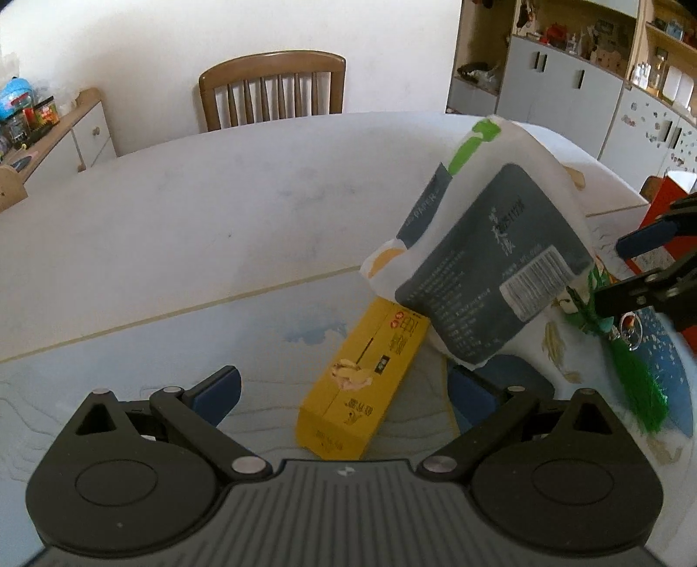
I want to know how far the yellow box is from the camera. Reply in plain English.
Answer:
Roughly 13.3 cm.
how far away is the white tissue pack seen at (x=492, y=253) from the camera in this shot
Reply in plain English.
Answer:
Looks like 12.5 cm.
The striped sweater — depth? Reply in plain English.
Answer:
I can't tell, because I don't see any striped sweater.
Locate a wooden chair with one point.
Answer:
(x=274, y=64)
